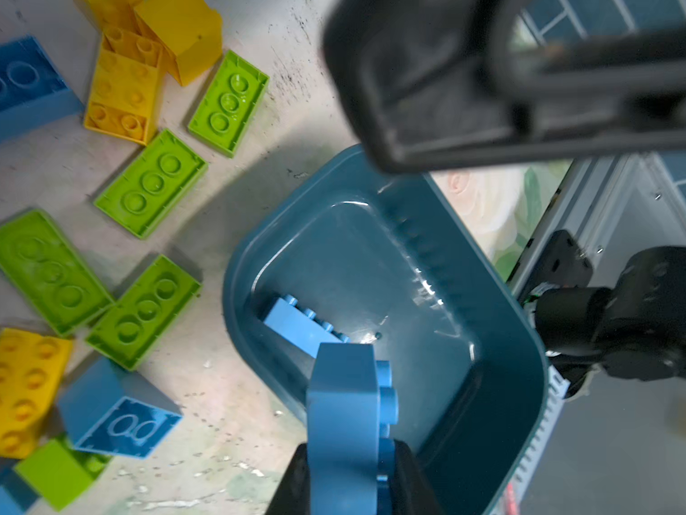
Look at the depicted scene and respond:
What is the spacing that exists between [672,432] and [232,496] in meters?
0.59

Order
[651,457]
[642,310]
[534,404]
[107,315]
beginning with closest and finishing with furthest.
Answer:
1. [107,315]
2. [642,310]
3. [534,404]
4. [651,457]

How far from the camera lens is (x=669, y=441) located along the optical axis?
399 millimetres

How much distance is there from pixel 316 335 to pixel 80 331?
0.14m

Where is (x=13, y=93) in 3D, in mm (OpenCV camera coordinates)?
(-181, -84, 178)

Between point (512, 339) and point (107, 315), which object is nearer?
point (107, 315)

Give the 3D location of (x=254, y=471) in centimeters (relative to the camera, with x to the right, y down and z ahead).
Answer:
(-6.4, 14.6, 21.3)

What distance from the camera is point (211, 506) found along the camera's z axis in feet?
0.66

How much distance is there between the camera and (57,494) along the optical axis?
153 mm

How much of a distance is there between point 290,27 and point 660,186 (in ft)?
1.78

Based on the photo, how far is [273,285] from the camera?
226 mm

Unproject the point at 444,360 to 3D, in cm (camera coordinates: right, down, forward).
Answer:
(9.5, 9.1, 27.4)

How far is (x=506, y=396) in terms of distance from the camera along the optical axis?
0.25 m

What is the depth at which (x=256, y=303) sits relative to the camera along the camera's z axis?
0.22 meters

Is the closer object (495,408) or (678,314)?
(678,314)

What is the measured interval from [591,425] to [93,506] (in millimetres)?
487

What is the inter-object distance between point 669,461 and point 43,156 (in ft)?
2.44

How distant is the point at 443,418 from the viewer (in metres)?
0.27

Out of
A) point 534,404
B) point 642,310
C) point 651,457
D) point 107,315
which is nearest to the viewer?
point 107,315

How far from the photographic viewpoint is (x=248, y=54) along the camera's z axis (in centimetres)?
24.4

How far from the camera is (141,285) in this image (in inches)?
7.62

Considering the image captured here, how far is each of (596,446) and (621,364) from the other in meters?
0.21
